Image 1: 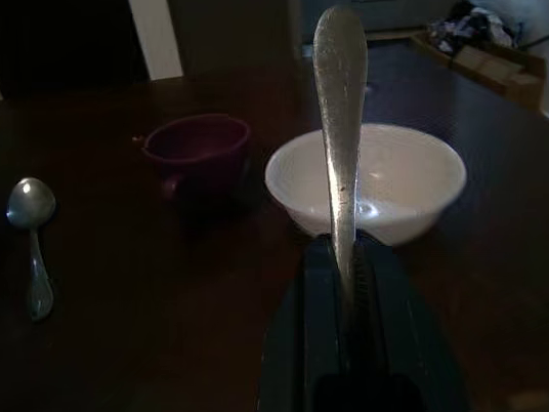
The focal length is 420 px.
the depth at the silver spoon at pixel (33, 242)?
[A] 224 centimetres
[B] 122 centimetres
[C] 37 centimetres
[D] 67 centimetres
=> C
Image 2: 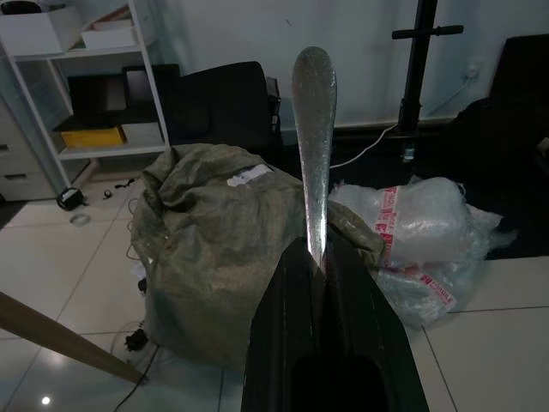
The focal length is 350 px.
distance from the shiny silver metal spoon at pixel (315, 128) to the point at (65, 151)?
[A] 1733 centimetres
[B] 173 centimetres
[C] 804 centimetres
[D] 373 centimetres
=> B
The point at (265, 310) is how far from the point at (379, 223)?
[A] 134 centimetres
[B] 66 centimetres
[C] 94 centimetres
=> C
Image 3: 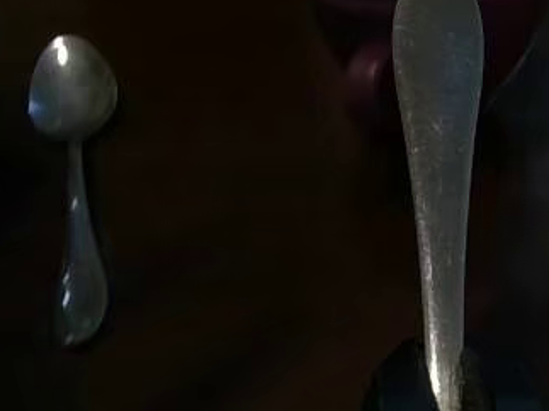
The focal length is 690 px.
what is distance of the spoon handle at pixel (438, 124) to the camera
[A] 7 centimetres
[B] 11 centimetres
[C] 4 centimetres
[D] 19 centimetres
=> B
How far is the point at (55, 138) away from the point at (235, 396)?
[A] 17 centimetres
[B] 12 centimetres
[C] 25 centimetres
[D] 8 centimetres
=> A
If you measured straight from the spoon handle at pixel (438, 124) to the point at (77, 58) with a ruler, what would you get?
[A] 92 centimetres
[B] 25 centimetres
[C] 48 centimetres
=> B
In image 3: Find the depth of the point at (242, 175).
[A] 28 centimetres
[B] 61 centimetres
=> A
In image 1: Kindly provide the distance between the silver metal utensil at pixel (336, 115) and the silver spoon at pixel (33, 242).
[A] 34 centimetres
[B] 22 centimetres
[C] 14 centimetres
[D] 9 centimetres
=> A
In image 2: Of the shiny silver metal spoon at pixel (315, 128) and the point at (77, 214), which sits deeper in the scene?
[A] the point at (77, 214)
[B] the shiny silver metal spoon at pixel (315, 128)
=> A
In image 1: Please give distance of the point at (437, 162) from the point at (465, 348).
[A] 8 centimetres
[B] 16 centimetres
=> B
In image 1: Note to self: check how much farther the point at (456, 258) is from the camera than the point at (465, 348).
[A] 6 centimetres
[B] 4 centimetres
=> A
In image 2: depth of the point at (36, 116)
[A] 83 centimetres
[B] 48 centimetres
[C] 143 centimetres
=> C
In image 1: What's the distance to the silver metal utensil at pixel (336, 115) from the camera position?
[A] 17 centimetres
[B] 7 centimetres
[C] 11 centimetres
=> C
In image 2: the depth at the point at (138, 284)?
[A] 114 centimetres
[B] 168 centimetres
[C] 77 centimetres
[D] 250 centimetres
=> A
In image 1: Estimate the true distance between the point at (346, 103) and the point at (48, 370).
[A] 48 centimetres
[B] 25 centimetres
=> B
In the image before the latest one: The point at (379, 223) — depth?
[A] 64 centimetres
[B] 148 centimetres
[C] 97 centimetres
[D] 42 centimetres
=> C
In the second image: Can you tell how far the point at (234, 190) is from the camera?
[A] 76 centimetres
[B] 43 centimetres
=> A
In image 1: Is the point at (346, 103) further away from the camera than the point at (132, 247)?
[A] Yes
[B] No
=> B
